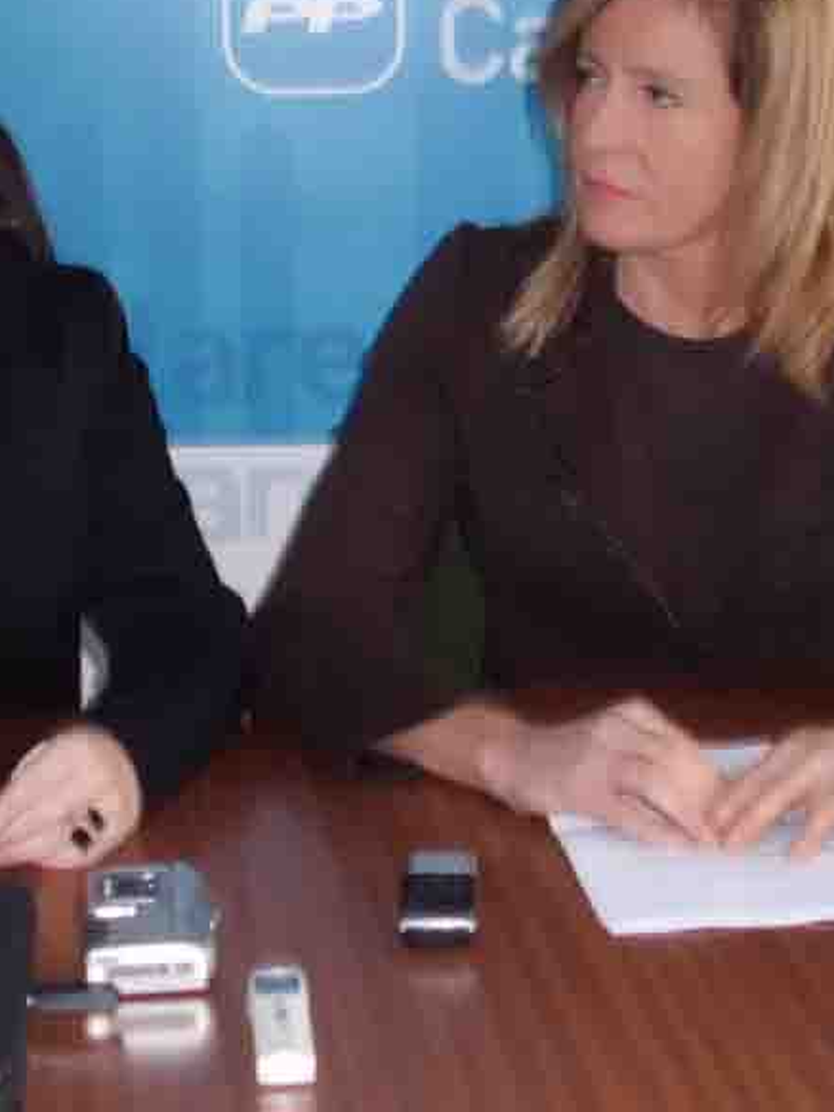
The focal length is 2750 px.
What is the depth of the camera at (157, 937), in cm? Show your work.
Edges: (147, 862), (147, 998)
Physical size across the view ≈ 6.8 cm
Apparent size = 998 - 862 = 136 px
Distance from the camera = focal length · physical size / apparent size = 2750 · 6.8 / 136 = 137.5 cm
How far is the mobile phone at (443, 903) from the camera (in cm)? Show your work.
Edges: (437, 849), (437, 945)
Physical size across the view ≈ 5.0 cm
Apparent size = 945 - 849 = 96 px
Distance from the camera = focal length · physical size / apparent size = 2750 · 5.0 / 96 = 143.2 cm
